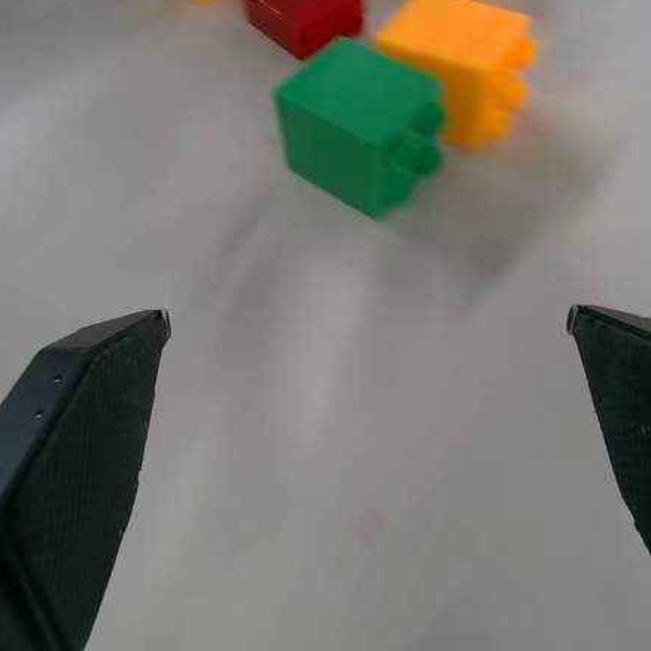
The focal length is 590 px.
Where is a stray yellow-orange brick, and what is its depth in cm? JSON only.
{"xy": [470, 43], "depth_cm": 17.3}
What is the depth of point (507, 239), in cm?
16.7
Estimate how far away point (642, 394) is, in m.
0.08
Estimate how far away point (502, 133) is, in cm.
19.1
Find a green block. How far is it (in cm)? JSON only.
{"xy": [361, 113], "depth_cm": 15.9}
